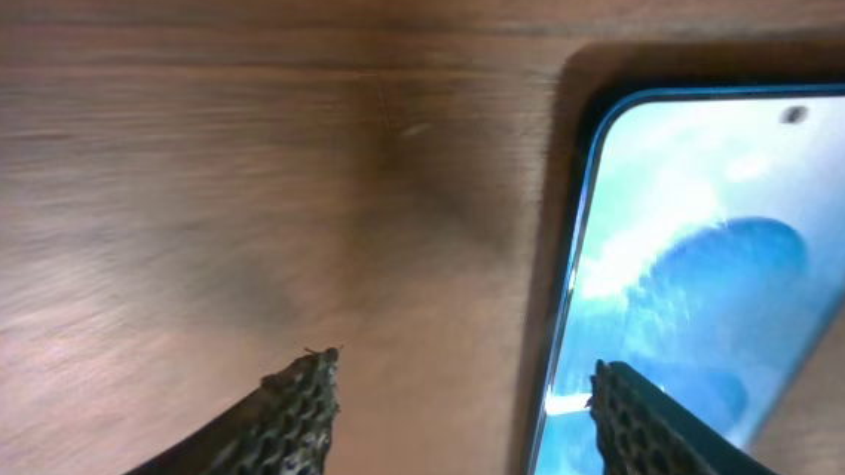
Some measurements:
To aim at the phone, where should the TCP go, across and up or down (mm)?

Translate 54 millimetres right and 37 millimetres up.

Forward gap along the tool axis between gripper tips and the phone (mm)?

Still 15 millimetres.

